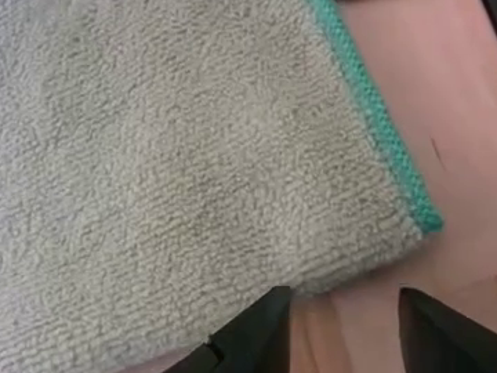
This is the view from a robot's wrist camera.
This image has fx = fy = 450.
how much do we shift the wrist sideways to center the fingers on the light green towel at pixel [137, 162]
Left: 62 mm
From the tips of the fingers, how far forward along the approach axis is the light green towel at pixel [137, 162]?
41 mm
Does pointing the jaws straight at the light green towel at pixel [137, 162] require an upward or a downward shift in the gripper camera image?
Up
